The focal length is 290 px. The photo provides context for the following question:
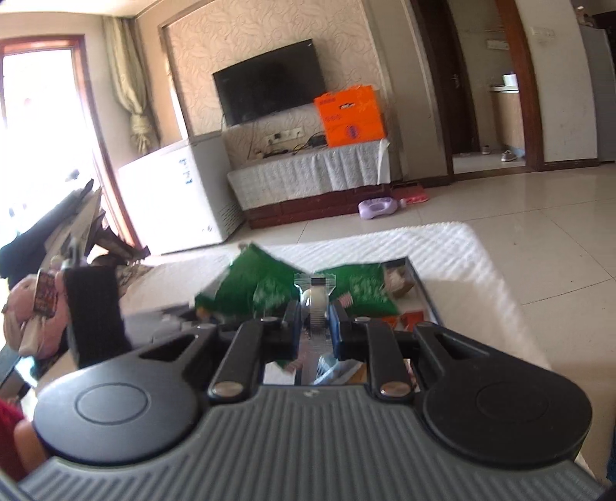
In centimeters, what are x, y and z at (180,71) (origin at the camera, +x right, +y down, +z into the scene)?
(-131.9, -165.0, 226.2)

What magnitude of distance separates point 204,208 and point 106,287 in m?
2.123

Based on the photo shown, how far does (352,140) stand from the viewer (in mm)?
1908

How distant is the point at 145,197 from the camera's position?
2178 mm

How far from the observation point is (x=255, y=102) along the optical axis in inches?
87.72

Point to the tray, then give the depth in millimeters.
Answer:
[425,296], 356 millimeters

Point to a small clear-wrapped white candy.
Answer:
[313, 296]

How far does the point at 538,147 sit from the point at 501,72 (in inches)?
59.05

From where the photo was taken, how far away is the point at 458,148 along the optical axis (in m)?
3.203

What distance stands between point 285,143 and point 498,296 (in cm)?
231.1

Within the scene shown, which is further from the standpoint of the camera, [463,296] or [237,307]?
[463,296]

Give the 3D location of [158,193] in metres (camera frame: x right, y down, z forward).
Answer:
(-1.290, -0.371, 2.121)

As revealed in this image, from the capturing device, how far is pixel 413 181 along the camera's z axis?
2274 mm

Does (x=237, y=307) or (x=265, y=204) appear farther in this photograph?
(x=265, y=204)

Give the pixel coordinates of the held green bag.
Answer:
(250, 285)

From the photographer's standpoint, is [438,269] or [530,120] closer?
[438,269]

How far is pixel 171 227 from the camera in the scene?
225.5 cm

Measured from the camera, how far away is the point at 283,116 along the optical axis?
2.308m

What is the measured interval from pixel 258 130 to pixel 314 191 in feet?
2.782

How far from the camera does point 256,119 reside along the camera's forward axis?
2.356 meters
